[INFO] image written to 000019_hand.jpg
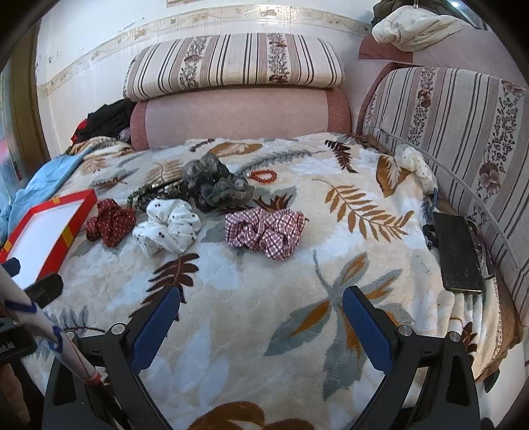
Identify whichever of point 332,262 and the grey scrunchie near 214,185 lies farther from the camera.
the grey scrunchie near 214,185
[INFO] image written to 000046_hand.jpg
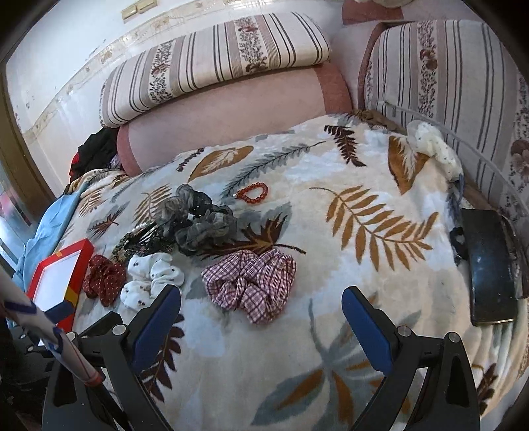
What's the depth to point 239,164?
~0.403 m
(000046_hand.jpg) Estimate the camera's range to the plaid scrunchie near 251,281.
~0.189 m
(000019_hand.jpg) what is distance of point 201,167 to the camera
~0.288 m
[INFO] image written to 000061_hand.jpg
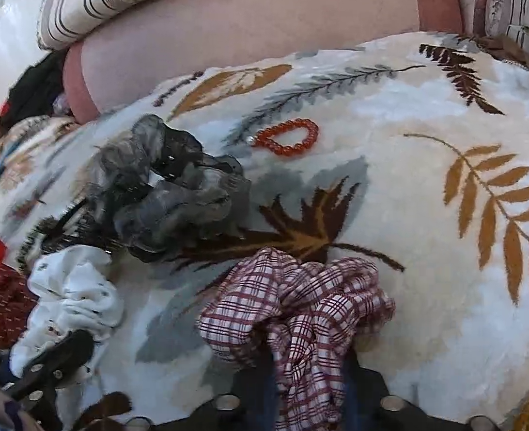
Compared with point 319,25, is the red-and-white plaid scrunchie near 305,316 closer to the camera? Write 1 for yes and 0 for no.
1
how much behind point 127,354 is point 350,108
~0.105 m
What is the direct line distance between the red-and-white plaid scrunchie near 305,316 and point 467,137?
~0.190 m
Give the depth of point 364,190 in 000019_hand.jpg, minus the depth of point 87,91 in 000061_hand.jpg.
-0.160 m
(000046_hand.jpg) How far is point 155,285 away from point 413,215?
~0.342 m
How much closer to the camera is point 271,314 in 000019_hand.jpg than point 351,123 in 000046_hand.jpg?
0.265 m
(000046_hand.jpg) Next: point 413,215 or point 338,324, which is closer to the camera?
point 338,324
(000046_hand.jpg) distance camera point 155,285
~0.206 m
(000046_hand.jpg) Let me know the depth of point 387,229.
~0.216 m
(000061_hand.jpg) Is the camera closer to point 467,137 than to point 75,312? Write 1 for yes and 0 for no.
0
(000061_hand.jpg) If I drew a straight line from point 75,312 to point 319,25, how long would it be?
~0.500 m
